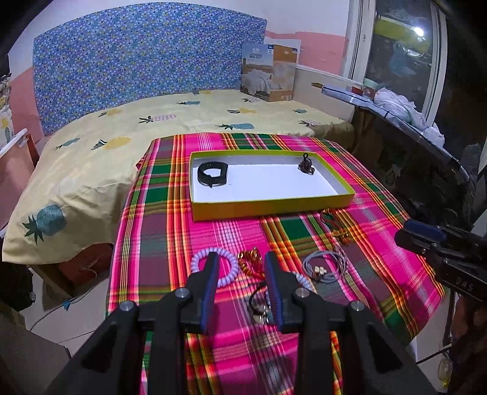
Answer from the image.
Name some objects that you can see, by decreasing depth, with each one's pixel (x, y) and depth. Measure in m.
1. cardboard box: [268, 71]; 1.160 m
2. yellow shallow box: [259, 183]; 0.333 m
3. black wristband: [204, 179]; 0.305 m
4. braided string bracelet: [327, 216]; 0.289 m
5. bed: [158, 237]; 0.222 m
6. purple coil hair tie: [224, 281]; 0.188 m

